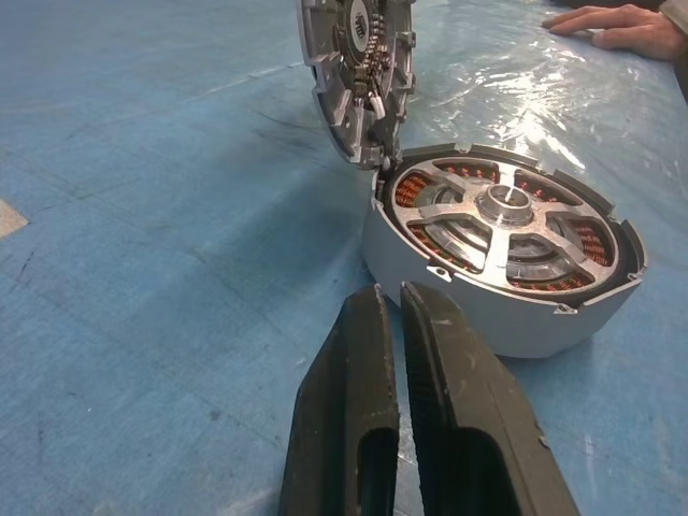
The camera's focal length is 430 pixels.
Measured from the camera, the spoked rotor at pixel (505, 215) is 140 millimetres away.
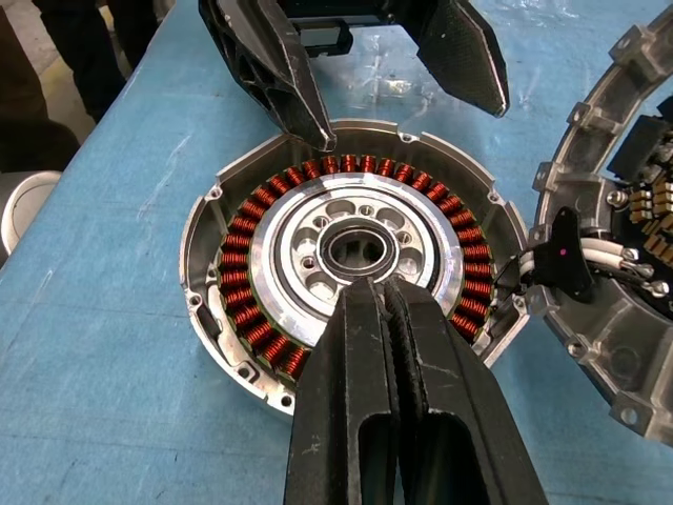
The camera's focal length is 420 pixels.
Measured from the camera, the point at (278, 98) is 119 millimetres away.
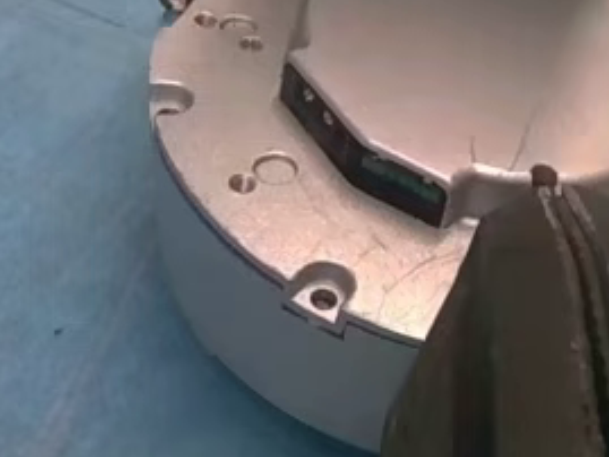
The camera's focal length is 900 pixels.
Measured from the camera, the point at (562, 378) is 66 millimetres away.
